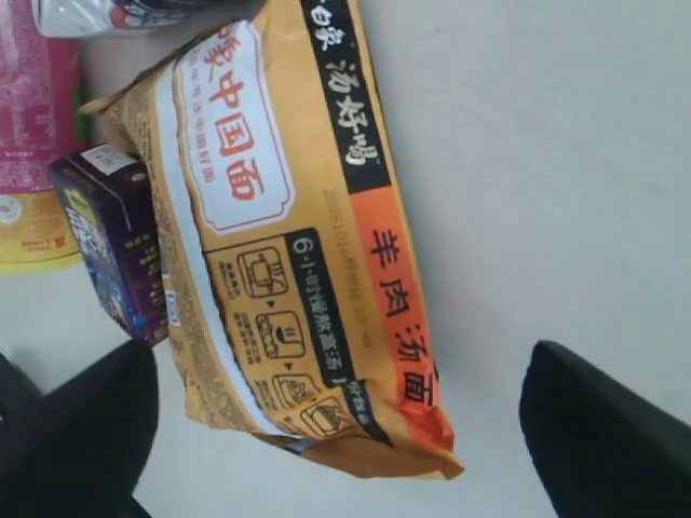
Operator: how far is the bag at <255, 126> in front of gripper along the direction its pointing
Robot: 6.5 centimetres
Operator: Identify whether the bag at <255, 126> is left or right of the gripper in the image.
Robot: left
Operator: In the wrist camera's image, what's the vertical gap between the bag at <255, 126> and the gripper's pointing direction?
Robot: 4.6 centimetres up
